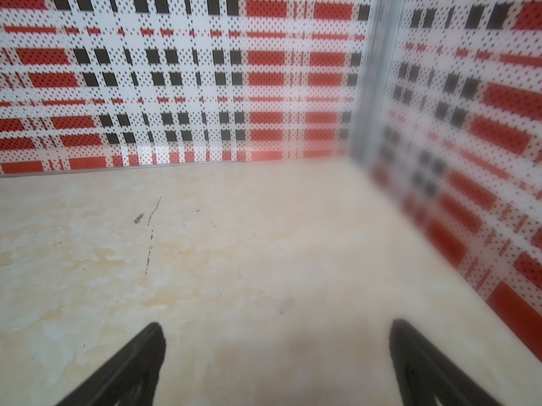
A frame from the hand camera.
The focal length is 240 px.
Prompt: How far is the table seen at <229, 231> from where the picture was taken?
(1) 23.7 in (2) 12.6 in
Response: 2

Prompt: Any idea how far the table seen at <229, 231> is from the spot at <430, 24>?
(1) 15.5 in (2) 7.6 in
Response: 1

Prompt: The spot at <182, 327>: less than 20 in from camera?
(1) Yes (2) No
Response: 1

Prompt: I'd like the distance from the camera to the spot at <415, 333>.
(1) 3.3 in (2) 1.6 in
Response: 1

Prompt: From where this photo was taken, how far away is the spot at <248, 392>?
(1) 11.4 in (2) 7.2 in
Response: 2

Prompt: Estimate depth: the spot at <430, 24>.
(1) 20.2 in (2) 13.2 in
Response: 2

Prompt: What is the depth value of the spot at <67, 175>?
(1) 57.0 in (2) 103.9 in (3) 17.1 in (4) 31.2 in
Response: 3

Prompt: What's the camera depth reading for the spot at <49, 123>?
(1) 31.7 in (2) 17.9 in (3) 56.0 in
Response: 2

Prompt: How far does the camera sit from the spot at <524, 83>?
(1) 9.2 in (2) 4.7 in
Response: 1

